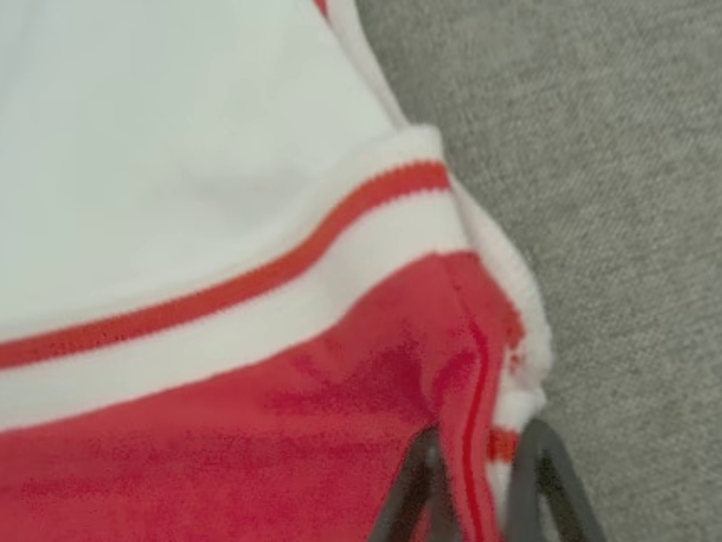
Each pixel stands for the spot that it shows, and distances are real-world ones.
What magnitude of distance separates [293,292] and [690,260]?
0.059 metres

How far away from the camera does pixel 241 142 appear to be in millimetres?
134

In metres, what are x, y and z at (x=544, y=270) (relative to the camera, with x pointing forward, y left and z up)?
(0.125, -0.028, 0.000)

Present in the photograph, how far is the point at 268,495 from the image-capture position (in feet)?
0.388

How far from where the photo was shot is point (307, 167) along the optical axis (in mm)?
130

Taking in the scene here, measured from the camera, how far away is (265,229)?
12.8 centimetres

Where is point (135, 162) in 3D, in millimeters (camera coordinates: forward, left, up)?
(138, 35, 16)

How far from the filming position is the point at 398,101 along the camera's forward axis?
14.1cm

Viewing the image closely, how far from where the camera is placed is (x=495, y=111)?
0.454ft

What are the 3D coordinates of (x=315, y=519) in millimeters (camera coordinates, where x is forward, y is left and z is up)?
(115, 6, -35)

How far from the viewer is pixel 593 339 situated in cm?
12.0

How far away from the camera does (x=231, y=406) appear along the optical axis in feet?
0.395

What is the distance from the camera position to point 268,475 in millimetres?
119

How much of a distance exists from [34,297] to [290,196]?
0.042 m

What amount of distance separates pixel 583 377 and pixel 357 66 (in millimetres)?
65

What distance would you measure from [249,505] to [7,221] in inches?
2.37

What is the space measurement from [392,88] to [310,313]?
4.5 cm

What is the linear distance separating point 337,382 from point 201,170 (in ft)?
0.135
